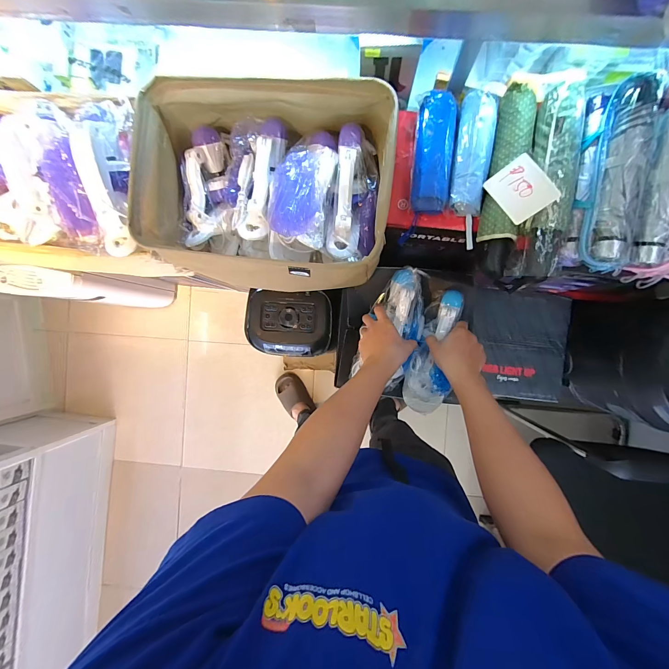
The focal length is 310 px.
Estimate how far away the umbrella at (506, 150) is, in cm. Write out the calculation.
Opposite edges: (522, 83), (490, 277)
Actual size ~ 30.2 cm
Apparent size = sqrt((522 - 490)**2 + (277 - 83)**2) = 197 px
Distance from the camera = focal length * actual size / apparent size = 310 * 30.2 / 197 = 47.5 cm
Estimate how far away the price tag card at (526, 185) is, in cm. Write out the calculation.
Opposite edges: (504, 167), (540, 211)
Actual size ~ 8.4 cm
Apparent size = sqrt((540 - 504)**2 + (211 - 167)**2) = 57 px
Distance from the camera = focal length * actual size / apparent size = 310 * 8.4 / 57 = 45.7 cm
